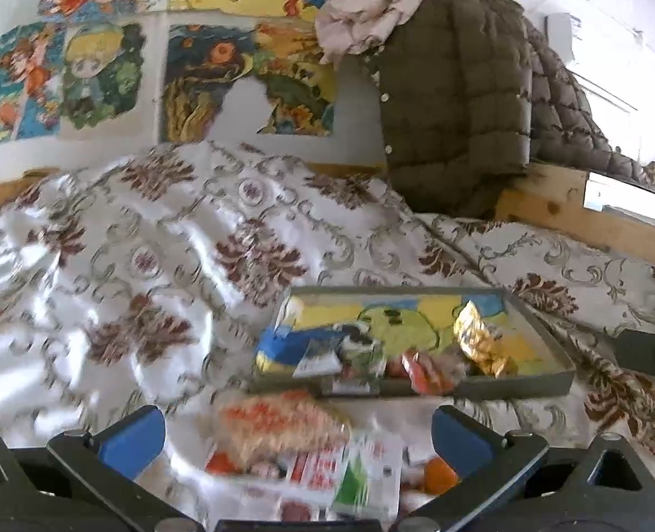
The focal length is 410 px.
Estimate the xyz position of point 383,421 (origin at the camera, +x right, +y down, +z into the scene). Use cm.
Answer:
(5.3, 13.9, 35.3)

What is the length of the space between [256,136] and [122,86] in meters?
0.42

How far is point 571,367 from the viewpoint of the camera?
1.262 ft

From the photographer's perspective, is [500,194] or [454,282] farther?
[500,194]

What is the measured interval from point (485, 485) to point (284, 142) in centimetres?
120.8

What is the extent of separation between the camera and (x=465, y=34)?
32.11 inches

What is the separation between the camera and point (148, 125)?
1043 mm

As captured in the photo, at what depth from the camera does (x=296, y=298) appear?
0.61 m

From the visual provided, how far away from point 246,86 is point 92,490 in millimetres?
1207

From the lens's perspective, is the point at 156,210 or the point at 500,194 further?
the point at 500,194

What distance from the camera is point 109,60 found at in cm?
95.0

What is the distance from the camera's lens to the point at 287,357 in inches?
17.98

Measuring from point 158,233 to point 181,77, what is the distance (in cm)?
65.2

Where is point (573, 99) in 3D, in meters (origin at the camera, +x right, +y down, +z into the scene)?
(0.637, -0.444, 0.871)

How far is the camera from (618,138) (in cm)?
167.3

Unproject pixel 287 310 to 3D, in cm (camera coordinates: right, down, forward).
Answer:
(-5.6, 6.2, 57.7)

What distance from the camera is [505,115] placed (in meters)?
0.77

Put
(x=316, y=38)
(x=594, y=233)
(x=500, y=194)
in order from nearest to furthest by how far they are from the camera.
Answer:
(x=594, y=233), (x=500, y=194), (x=316, y=38)

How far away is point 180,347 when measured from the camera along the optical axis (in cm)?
42.6

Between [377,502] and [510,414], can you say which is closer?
[377,502]

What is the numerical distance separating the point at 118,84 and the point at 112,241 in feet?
2.14

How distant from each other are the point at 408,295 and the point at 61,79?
1.09 meters

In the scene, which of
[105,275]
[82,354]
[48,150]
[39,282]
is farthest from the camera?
[48,150]
